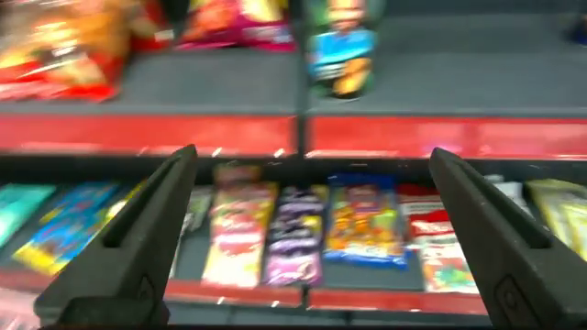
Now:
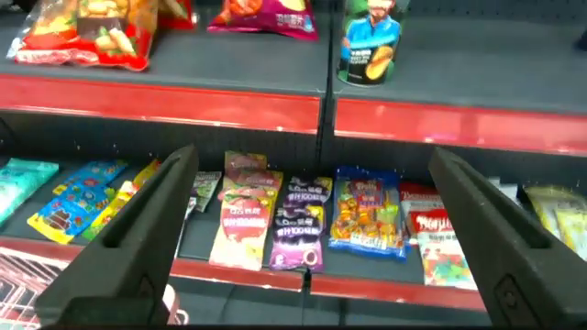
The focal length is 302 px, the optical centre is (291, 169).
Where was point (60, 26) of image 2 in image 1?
[24, 58]
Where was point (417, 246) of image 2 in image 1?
[417, 251]
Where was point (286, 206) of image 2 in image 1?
[281, 218]
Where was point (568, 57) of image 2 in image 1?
[559, 50]
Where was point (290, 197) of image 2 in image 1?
[284, 208]
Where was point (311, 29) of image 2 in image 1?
[287, 40]
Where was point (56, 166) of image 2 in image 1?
[51, 188]
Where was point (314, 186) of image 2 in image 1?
[308, 195]
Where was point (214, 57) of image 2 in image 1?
[186, 78]
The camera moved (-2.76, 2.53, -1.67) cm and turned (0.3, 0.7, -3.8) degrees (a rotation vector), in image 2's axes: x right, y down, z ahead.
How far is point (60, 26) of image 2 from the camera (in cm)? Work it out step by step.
Match in image 1: (24, 58)
Lens distortion: small
Without the rotation = (24, 58) rotated by (-0.3, -0.7, 3.8) degrees = (26, 41)
Disparity in x = 26 − 60 = -34 px
Pixels from centre = 26 − 291 = -265 px
Depth = (focal length × move right − pixels from centre × move ahead) ÷ disparity = (302 × (-2.76) − (-265) × (-1.67)) ÷ (-34) = (-833.52 − 442.55) ÷ (-34) = -1276.07 ÷ (-34) = 37.5 cm
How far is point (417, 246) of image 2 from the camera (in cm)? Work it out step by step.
Match in image 1: (417, 251)
Lens distortion: small
Without the rotation = (417, 251) rotated by (-0.3, -0.7, 3.8) degrees = (407, 260)
Disparity in y = 260 − 246 = 14 px
Pixels from centre = 260 − 169 = 91 px
Depth = (focal length × move down − pixels from centre × move ahead) ÷ disparity = (302 × 2.53 − 91 × (-1.67)) ÷ 14 = (764.06 − (-151.97)) ÷ 14 = 916.03 ÷ 14 = 65.4 cm
